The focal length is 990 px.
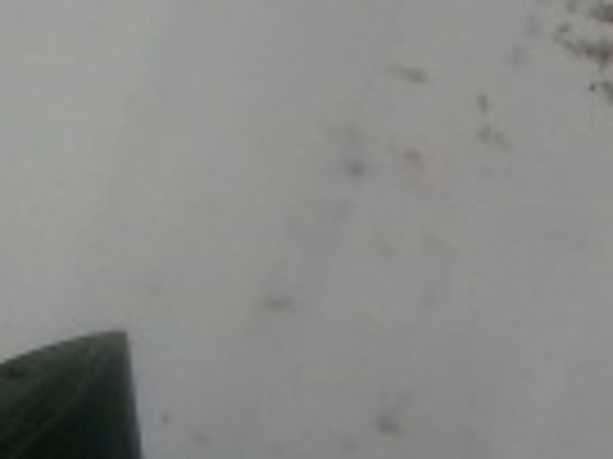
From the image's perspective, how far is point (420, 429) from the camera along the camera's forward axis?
28.8 cm

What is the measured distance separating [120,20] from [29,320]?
0.096 meters

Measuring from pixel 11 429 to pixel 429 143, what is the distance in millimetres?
224

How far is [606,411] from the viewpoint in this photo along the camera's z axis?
0.274 metres

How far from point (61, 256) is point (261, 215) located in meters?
0.065

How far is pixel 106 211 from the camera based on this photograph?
316 millimetres

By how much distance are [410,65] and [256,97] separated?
47 mm

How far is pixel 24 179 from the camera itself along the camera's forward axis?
323 millimetres

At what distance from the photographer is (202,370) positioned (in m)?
0.306

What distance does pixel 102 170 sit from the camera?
1.039ft

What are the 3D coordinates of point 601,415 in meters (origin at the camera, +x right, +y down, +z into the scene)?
(0.085, 0.054, 0.274)

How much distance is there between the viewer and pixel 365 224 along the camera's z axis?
294 millimetres

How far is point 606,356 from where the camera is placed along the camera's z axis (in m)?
0.275

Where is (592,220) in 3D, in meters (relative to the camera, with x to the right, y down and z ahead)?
(0.082, -0.003, 0.277)

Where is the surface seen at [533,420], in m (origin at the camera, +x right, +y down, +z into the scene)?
(0.066, 0.056, 0.279)

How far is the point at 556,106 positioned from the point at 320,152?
0.232 ft

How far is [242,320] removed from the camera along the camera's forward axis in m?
0.303
